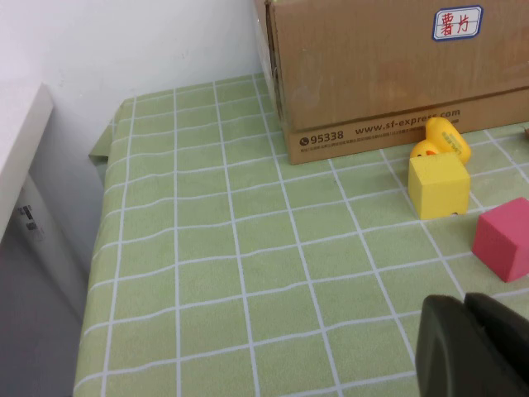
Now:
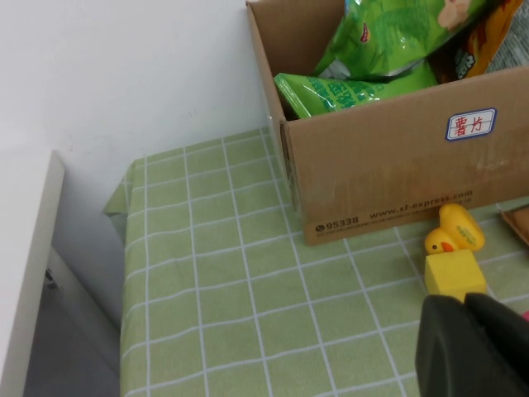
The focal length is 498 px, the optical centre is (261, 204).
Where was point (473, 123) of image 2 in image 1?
[459, 22]
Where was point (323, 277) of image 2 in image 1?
[305, 189]
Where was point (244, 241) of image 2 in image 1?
[227, 162]
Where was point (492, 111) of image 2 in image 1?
[478, 9]
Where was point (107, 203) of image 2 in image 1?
[93, 145]
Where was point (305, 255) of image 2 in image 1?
[288, 172]
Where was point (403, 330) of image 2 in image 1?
[383, 231]
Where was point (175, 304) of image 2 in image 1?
[152, 212]
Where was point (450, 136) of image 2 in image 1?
[436, 36]
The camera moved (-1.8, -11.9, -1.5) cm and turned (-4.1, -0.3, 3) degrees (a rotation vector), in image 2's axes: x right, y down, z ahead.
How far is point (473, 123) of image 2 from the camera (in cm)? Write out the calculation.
Same point in image 1: (459, 22)
Lens distortion: small
Corrected for the turn = (459, 22) rotated by (4.1, 0.3, -3) degrees = (457, -31)
Shift in y = -31 - 123 = -154 px
Pixels from centre = -31 - 204 = -235 px
Depth = (focal length * move down - pixels from centre * move ahead) / shift = (498 * (-11.9) - (-235) * (-1.5)) / (-154) = (-5926.2 - 352.5) / (-154) = -6278.7 / (-154) = 40.8 cm
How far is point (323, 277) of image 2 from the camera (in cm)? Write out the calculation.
Same point in image 1: (305, 189)
Lens distortion: small
Corrected for the turn = (305, 189) rotated by (4.1, 0.3, -3) degrees = (306, 151)
Shift in y = 151 - 277 = -126 px
Pixels from centre = 151 - 204 = -53 px
Depth = (focal length * move down - pixels from centre * move ahead) / shift = (498 * (-11.9) - (-53) * (-1.5)) / (-126) = (-5926.2 - 79.5) / (-126) = -6005.7 / (-126) = 47.7 cm
